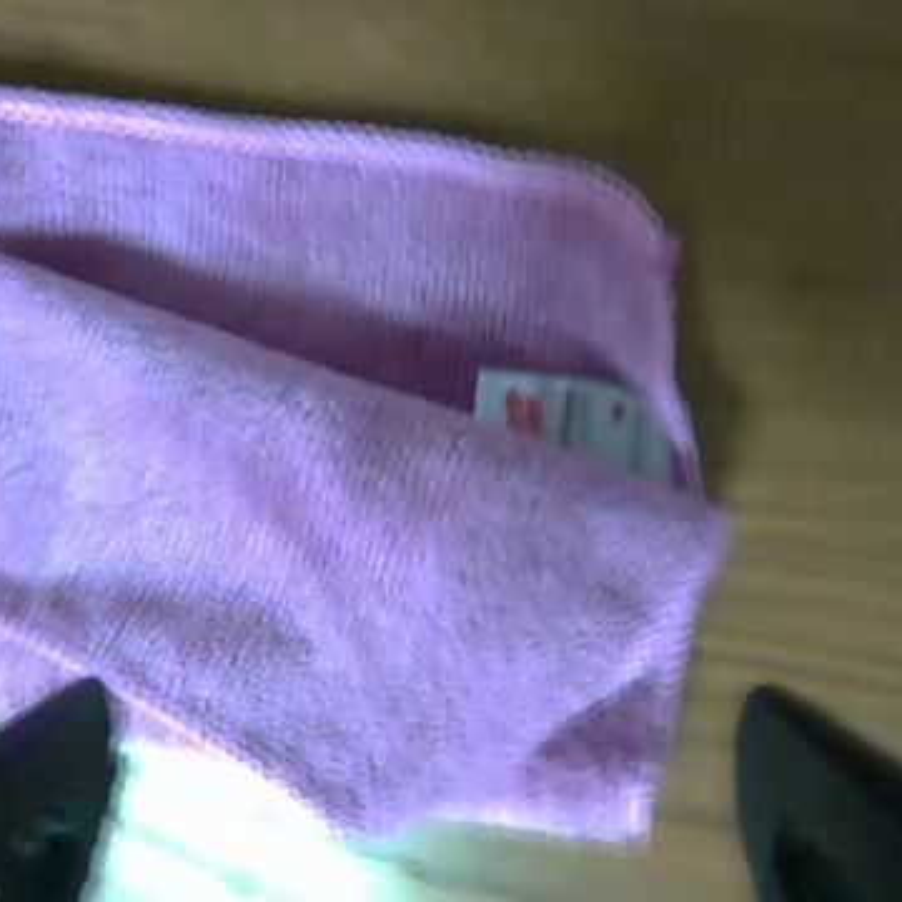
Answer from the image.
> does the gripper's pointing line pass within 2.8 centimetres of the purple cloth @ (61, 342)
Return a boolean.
false
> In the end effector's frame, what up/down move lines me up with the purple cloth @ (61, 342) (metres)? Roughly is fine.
0.03 up
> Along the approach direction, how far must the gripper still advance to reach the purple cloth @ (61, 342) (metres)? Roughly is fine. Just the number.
0.07
